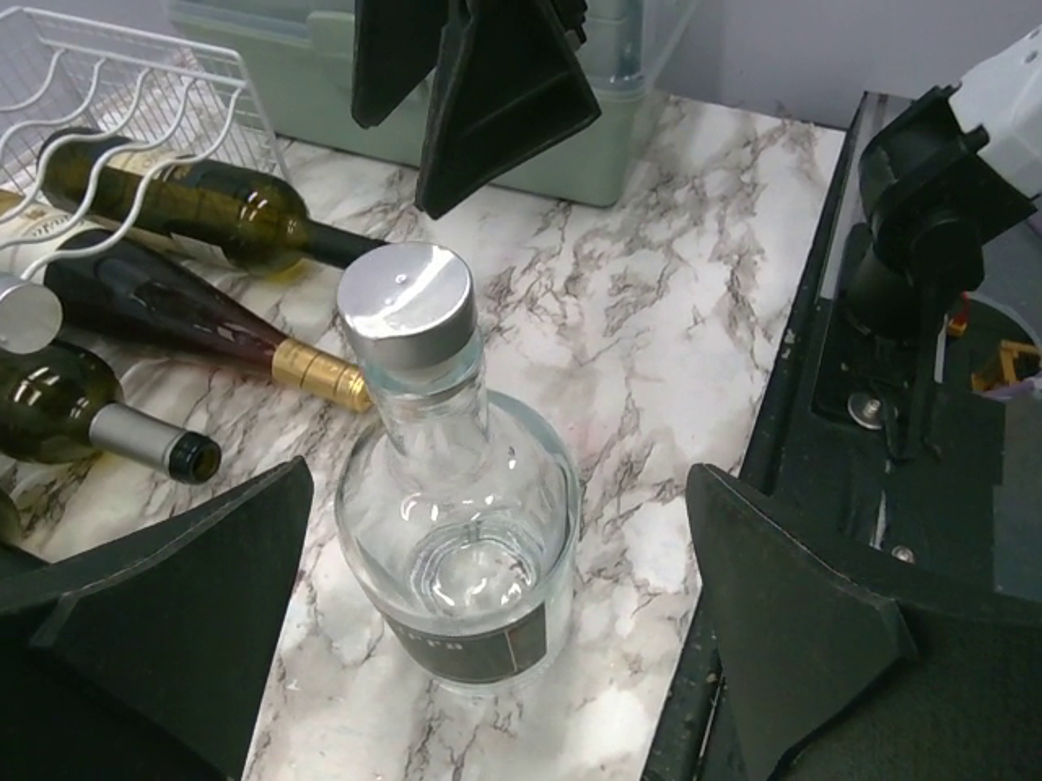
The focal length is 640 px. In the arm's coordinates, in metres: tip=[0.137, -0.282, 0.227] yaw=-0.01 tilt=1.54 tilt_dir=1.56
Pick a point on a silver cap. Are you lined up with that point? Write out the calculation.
Silver cap: at (407, 293)
Where the gripper would land if lowered straight down: (519, 630)
Offset right in the image ≈ -0.019 m
Offset up in the image ≈ 0.034 m
Image right, in the arm's axes = (cos(yaw), sin(yaw)) = (cos(-0.01), sin(-0.01)) = (1.000, -0.010)
Image up, in the arm's axes = (-sin(yaw), cos(yaw)) = (0.010, 1.000)
Move = offset right × image right + offset up × image up = -0.019 × (1.000, -0.010) + 0.034 × (0.010, 1.000) = (-0.019, 0.034) m
Target = tip + move = (0.137, -0.282) + (-0.019, 0.034) = (0.118, -0.248) m
Length of the move = √((-0.019)² + 0.034²) = 0.039 m
Lined up (within 0.02 m)? 0.039 ≥ 0.02, so no
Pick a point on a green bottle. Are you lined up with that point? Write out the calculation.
Green bottle: at (62, 410)
Where the gripper would land if lowered straight down: (519, 630)
Offset right in the image ≈ -0.260 m
Offset up in the image ≈ 0.137 m
Image right, in the arm's axes = (cos(yaw), sin(yaw)) = (cos(-0.01), sin(-0.01)) = (1.000, -0.010)
Image up, in the arm's axes = (-sin(yaw), cos(yaw)) = (0.010, 1.000)
Move = offset right × image right + offset up × image up = -0.260 × (1.000, -0.010) + 0.137 × (0.010, 1.000) = (-0.259, 0.140) m
Target = tip + move = (0.137, -0.282) + (-0.259, 0.140) = (-0.122, -0.142) m
Length of the move = √((-0.259)² + 0.140²) = 0.294 m
Lined up (within 0.02 m)? 0.294 ≥ 0.02, so no
